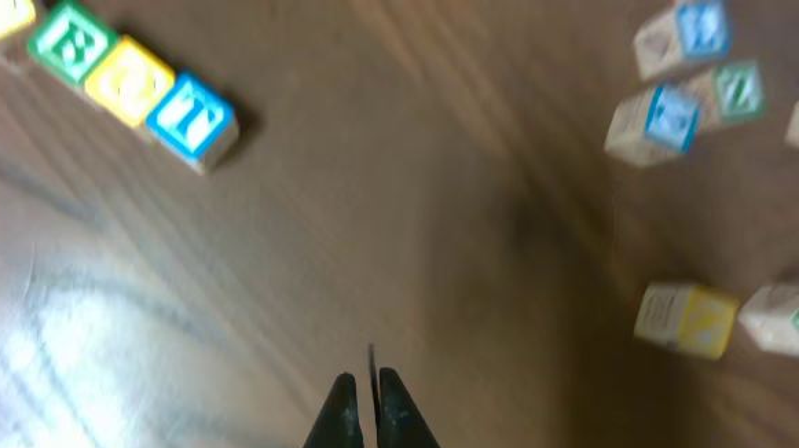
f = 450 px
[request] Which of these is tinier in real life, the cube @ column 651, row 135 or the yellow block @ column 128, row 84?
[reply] The yellow block
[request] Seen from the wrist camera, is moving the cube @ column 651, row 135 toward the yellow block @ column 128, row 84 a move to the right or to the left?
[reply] Left
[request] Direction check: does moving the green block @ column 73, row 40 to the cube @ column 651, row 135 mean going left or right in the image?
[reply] Right
